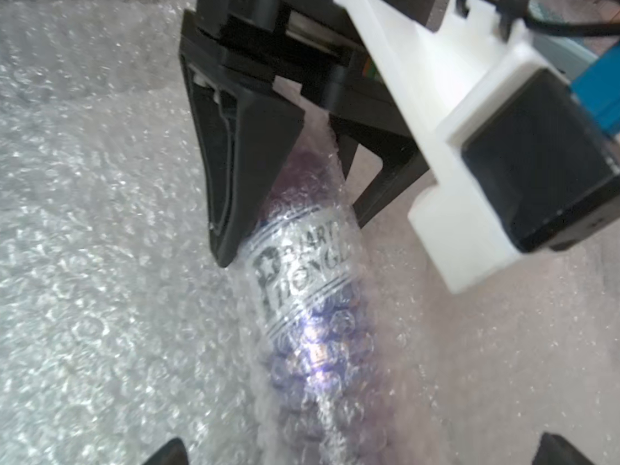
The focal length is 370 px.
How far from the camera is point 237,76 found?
0.426ft

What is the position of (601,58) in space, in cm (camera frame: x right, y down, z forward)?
(6.7, -3.7, 7.6)

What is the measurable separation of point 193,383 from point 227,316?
0.104ft

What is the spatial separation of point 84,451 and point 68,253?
81 mm

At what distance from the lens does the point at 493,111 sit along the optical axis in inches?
3.49

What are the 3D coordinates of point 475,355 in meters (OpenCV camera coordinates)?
(0.101, 0.070, 0.211)

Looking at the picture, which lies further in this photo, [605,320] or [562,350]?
[605,320]

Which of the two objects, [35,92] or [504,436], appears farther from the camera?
[35,92]

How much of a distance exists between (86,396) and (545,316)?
0.873 ft

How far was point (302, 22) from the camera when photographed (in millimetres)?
120

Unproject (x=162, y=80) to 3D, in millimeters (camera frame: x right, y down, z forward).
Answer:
(-88, -87, 251)

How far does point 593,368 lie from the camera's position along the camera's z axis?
22.7 centimetres

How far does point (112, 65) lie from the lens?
0.809ft

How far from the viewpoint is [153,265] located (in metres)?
0.196

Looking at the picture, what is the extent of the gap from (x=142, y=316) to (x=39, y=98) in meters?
0.127

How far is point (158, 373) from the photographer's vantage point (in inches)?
6.85

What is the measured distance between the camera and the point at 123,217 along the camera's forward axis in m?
0.204

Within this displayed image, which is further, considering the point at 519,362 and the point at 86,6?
the point at 86,6

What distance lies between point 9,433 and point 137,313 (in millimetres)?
56

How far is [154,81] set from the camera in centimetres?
24.9

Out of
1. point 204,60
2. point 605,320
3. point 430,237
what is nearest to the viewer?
point 430,237

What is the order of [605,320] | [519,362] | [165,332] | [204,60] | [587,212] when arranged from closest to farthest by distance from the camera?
[587,212], [204,60], [165,332], [519,362], [605,320]

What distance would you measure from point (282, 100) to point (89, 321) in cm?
12.6
